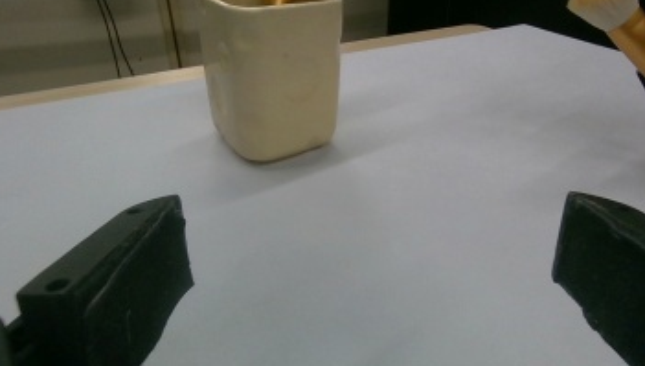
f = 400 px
1. Let me know how far beyond the point at (116, 273) the point at (554, 203) sits along the viewing direction.
Options: 108 millimetres | 59 millimetres | 200 millimetres | 32 millimetres
200 millimetres
2. Tell me the distance between the point at (554, 203) and the point at (438, 228).
Options: 137 millimetres | 90 millimetres
90 millimetres
3. Please report how much more distance separates the camera from the point at (508, 140) than from the point at (388, 311).
Options: 144 millimetres | 282 millimetres
144 millimetres
4. What's the depth to the point at (563, 265)?
Options: 306 millimetres | 41 millimetres | 157 millimetres | 80 millimetres
80 millimetres
5. Tell me the distance between the camera and the point at (438, 228).
Options: 243 millimetres | 131 millimetres
243 millimetres
6. Please report the distance between the lens and the point at (456, 219).
Options: 249 millimetres | 166 millimetres
249 millimetres
